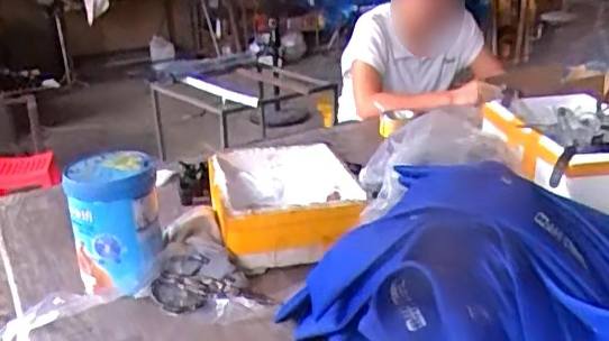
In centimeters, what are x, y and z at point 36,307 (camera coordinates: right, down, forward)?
(-37.3, 19.2, 90.4)

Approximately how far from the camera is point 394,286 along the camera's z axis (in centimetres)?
74.5

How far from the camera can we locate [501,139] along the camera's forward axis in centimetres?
114.9

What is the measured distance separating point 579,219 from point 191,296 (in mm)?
535

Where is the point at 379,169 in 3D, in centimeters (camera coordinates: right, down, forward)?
(12.0, -0.1, 104.7)

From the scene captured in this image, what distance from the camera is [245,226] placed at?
38.91 inches

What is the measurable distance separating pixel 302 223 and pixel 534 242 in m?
0.39

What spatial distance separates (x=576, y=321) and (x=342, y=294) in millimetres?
289

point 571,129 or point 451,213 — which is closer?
point 451,213

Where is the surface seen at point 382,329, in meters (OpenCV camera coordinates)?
(0.091, 0.186, 0.759)

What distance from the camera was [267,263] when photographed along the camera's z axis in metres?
1.01

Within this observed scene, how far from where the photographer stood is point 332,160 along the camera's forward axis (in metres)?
1.16

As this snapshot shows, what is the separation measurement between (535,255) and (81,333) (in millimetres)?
594

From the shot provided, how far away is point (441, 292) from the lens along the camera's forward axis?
702 millimetres

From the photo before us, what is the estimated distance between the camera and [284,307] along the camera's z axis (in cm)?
88.7

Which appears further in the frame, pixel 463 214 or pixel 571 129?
pixel 571 129

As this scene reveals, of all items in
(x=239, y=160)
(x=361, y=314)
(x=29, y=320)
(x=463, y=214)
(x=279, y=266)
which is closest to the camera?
(x=463, y=214)

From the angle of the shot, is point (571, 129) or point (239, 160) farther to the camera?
point (239, 160)

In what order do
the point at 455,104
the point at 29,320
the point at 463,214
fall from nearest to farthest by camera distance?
1. the point at 463,214
2. the point at 29,320
3. the point at 455,104

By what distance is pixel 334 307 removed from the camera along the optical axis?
0.82 m

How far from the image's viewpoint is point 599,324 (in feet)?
2.01

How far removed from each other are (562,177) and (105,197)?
26.85 inches
